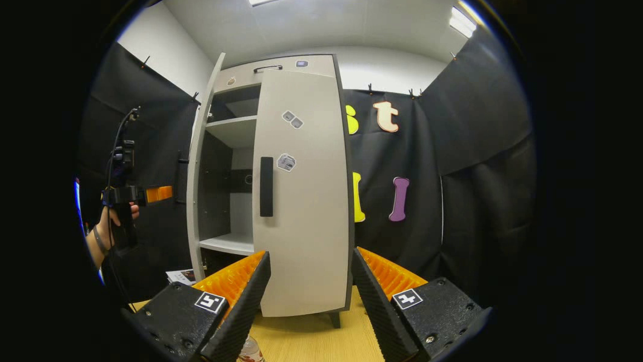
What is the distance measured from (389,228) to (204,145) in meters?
1.106

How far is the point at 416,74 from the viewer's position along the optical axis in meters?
1.225

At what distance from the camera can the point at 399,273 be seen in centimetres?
9.7

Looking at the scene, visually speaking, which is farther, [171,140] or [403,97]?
[403,97]

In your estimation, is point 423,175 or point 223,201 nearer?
point 223,201

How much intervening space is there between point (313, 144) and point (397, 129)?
0.907 meters

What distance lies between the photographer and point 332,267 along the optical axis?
16.32 inches

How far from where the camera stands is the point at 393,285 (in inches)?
3.40

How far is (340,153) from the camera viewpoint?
0.477 m

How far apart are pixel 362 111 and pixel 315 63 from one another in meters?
0.652

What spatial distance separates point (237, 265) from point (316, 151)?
0.384m

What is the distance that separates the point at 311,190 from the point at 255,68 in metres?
0.628

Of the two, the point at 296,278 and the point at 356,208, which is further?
the point at 356,208

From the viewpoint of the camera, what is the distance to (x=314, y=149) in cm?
45.9

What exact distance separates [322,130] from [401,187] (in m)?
0.810

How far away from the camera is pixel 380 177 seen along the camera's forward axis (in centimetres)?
108.8

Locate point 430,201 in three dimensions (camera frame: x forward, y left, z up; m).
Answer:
(1.049, -0.735, -0.140)

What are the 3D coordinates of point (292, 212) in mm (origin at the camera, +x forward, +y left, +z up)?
(417, 67, -83)

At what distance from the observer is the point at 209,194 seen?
611mm

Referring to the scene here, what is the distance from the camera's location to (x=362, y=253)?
0.136 meters

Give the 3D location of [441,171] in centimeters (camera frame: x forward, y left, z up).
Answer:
(104.7, -83.4, 8.6)

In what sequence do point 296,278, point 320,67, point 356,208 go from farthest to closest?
point 356,208
point 320,67
point 296,278

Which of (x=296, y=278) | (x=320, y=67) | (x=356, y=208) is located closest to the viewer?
(x=296, y=278)
